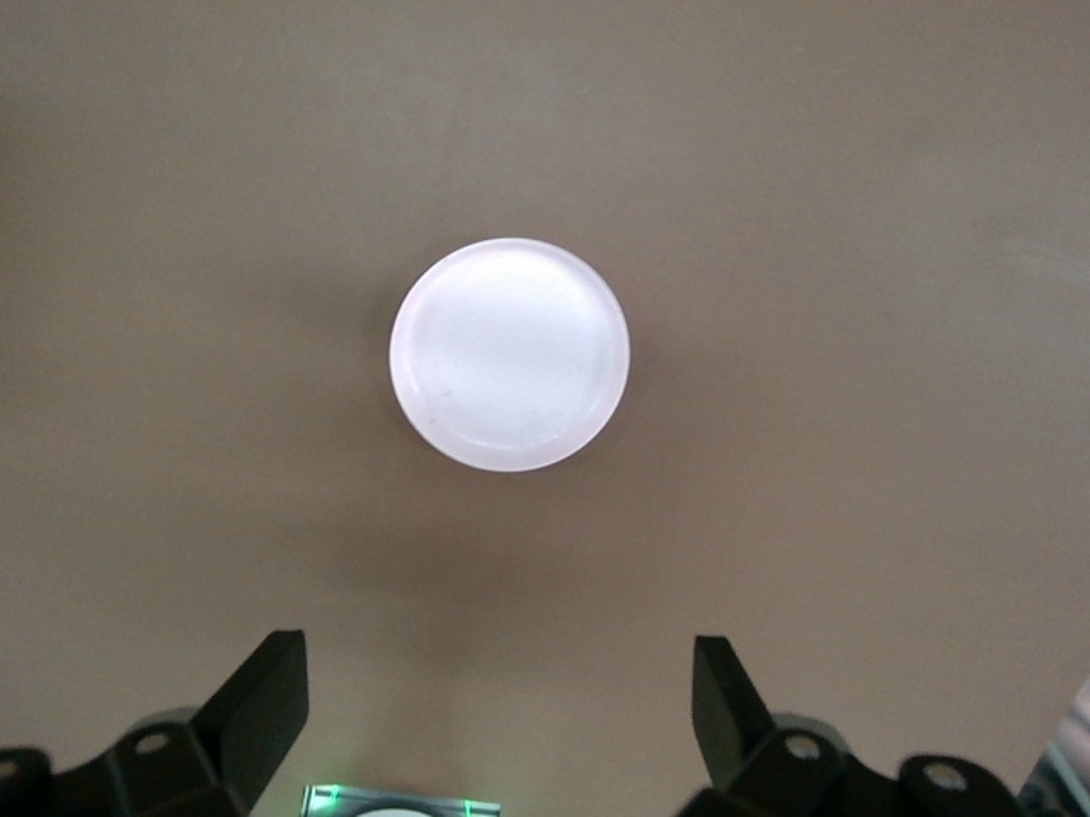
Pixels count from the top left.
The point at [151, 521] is 0.0cm above the table.
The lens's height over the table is 52.4cm.
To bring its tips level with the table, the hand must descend 38.4cm.
